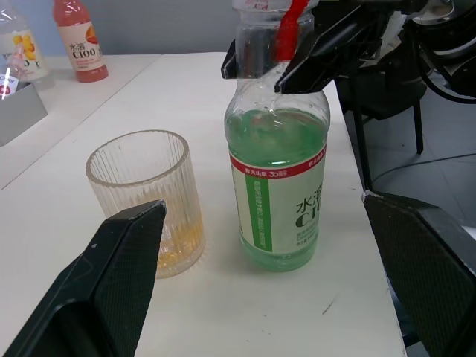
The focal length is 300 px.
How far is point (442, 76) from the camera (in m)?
0.274
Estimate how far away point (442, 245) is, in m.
0.064
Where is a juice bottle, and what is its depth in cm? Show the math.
Pixel: (70, 13)
Edges: (65, 44), (95, 34)
Span in the image = sqrt((95 - 65)**2 + (44 - 34)**2) = 32 px
Physical span ~ 5.9 cm
Depth = focal length * physical span / span in the image = 300 * 5.9 / 32 = 55.3 cm
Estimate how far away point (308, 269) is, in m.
0.219
